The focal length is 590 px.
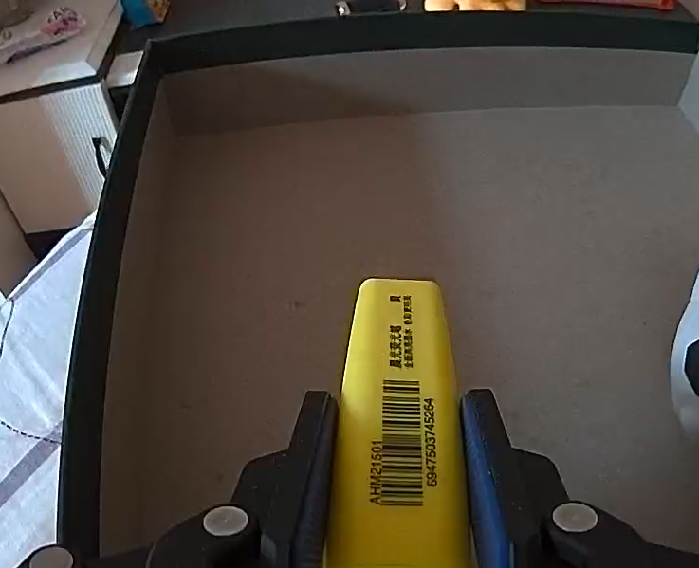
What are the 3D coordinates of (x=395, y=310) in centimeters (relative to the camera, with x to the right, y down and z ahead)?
(1.0, 0.6, 12.8)

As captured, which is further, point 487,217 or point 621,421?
point 487,217

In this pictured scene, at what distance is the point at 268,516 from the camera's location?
3.01 inches

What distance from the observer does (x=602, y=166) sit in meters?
0.250

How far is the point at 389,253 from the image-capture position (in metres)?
0.221

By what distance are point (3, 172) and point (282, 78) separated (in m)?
0.958

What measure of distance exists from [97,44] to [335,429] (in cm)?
97.3

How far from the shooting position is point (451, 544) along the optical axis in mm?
86

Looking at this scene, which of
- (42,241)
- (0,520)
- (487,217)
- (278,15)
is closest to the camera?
(0,520)

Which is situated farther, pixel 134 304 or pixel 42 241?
pixel 42 241

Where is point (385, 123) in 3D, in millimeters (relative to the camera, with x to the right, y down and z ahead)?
(16, -75, 267)

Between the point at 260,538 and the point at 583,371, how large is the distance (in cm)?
14.7

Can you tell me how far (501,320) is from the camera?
0.662 feet

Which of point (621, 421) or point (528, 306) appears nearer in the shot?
point (621, 421)

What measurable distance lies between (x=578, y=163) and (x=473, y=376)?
0.124 meters

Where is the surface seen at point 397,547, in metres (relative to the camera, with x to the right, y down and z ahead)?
(0.007, 0.042, 0.085)

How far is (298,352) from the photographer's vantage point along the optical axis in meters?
0.195

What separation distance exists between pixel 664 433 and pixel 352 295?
120mm

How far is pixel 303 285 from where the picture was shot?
212 mm

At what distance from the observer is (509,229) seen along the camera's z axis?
227 mm

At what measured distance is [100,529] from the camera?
0.403ft

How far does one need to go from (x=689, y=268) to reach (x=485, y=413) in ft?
0.540

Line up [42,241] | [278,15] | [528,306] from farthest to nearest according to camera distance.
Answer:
1. [42,241]
2. [278,15]
3. [528,306]
